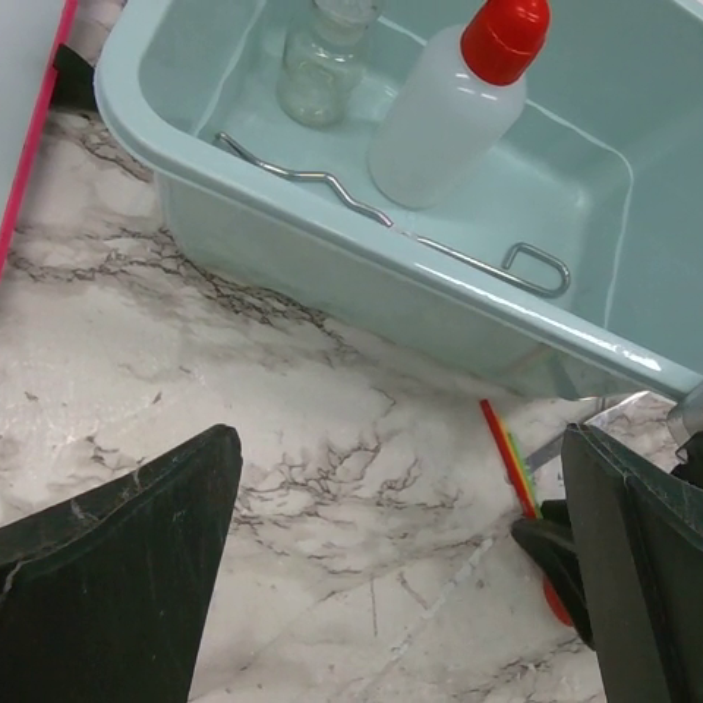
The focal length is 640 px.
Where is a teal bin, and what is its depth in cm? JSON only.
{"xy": [624, 179], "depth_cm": 43.0}
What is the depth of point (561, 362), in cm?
31.2
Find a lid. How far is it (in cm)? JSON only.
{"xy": [504, 32], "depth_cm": 27.8}
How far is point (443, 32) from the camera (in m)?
0.31
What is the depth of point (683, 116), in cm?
37.9
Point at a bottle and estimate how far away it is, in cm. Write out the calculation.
Position in the image: (457, 109)
Edge pixels: (414, 69), (510, 124)
Size in the image = sqrt((510 - 414)^2 + (124 - 69)^2) = 111 px
Real size: about 5.6 cm
Depth = focal length * real size / size in the image = 640 * 5.6 / 111 = 32.3 cm
